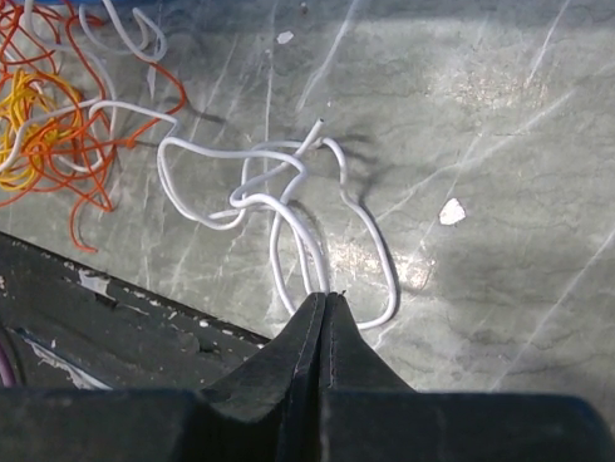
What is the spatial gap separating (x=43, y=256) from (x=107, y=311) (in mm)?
74

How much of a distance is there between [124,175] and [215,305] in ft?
0.314

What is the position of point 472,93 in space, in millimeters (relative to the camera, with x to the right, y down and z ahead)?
(58, -48, 170)

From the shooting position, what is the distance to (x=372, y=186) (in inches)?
7.66

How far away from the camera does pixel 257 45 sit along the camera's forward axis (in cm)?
22.5

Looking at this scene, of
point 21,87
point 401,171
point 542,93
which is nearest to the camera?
point 542,93

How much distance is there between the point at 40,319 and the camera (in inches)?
13.48

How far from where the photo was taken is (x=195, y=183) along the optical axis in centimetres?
25.2

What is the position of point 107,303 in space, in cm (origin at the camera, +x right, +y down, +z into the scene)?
(-11.8, 4.3, 29.9)

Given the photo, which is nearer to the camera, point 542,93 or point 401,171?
point 542,93

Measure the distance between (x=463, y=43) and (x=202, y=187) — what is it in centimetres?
14.0

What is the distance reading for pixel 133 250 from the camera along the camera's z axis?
0.283 metres

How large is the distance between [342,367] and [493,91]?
12.1cm

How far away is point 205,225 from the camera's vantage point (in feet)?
0.818

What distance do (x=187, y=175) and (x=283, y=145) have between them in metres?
0.062

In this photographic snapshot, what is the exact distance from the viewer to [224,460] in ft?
0.141

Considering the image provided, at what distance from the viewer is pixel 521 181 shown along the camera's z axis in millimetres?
162

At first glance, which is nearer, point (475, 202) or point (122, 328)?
point (475, 202)

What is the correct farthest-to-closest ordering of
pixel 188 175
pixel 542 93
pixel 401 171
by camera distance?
pixel 188 175 > pixel 401 171 > pixel 542 93

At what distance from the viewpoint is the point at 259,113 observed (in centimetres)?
22.6

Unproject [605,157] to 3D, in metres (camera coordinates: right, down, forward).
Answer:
(0.093, -0.023, 0.146)

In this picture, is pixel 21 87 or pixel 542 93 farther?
pixel 21 87

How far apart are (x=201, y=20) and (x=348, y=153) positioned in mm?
107
